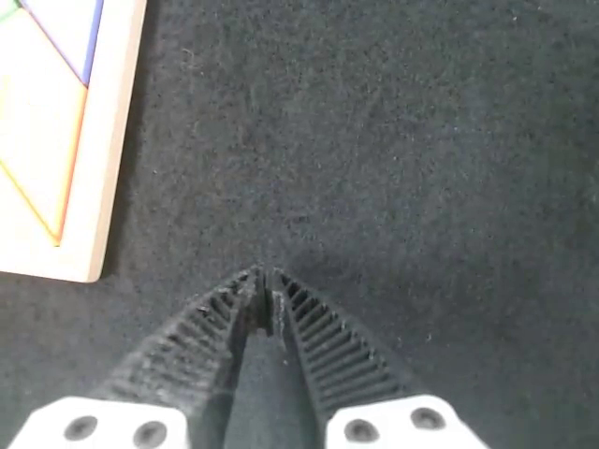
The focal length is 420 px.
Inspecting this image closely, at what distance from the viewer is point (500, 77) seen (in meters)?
0.144

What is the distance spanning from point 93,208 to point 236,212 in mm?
45

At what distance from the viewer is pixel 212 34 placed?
0.492ft

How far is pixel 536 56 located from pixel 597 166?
0.042m

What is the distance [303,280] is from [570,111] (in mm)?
105

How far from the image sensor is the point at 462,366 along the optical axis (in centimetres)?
13.9

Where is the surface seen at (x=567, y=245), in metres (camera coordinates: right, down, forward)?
(0.090, 0.009, 0.140)

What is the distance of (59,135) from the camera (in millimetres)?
143

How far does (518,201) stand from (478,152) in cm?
2.1

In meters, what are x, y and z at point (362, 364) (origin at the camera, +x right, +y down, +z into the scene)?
(0.014, 0.031, 0.089)

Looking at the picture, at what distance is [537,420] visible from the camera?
137 mm

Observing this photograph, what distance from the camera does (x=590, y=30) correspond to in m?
0.142

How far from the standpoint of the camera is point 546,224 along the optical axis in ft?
0.461

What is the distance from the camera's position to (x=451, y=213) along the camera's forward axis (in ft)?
0.467

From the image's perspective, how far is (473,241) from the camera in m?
0.141

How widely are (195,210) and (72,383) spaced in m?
0.071

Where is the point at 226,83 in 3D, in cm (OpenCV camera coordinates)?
(-2.3, -4.7, 14.8)
